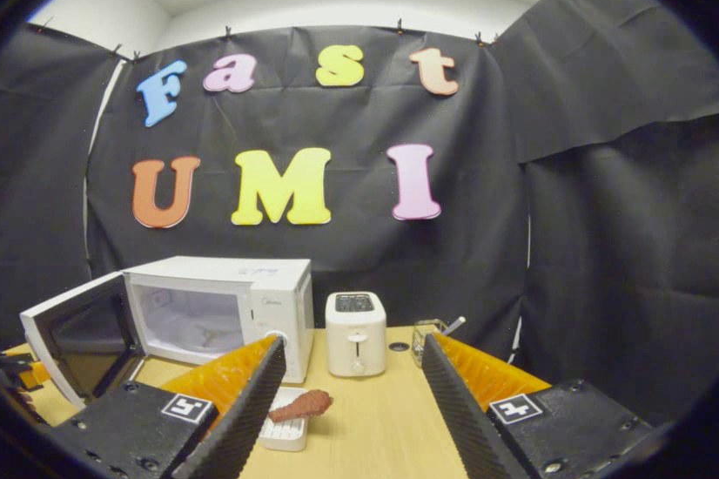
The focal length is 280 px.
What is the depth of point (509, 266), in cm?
89.2
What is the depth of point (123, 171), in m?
0.820
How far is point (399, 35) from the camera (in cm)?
97.2
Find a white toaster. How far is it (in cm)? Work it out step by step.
Pixel: (352, 313)
Opposite edges: (325, 334), (386, 334)
Apparent span = 386 - 325 = 61 px
Actual span ≈ 12.2 cm
Depth = focal length * actual span / apparent span = 280 * 12.2 / 61 = 56.0 cm
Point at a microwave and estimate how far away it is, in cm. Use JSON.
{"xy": [182, 307], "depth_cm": 72.4}
